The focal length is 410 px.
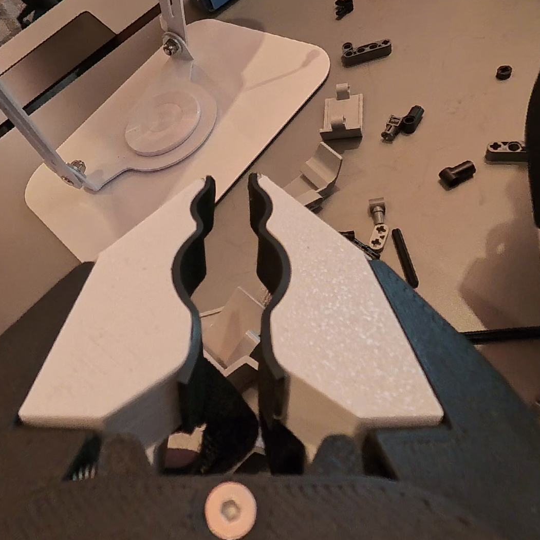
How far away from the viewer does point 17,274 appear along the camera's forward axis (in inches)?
11.20

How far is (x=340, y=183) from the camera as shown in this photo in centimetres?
24.4

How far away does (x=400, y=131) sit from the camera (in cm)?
24.7

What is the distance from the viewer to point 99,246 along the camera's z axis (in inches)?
10.65

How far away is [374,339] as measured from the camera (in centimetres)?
8.0

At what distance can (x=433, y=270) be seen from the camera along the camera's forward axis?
0.688 feet

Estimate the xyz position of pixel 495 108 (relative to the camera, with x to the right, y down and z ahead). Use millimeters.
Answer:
(126, -93, 236)

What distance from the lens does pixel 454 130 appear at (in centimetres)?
23.8

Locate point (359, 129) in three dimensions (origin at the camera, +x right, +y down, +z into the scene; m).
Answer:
(0.052, -0.085, 0.241)

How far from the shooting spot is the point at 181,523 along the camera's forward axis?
2.01 inches

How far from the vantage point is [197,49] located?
0.331 m
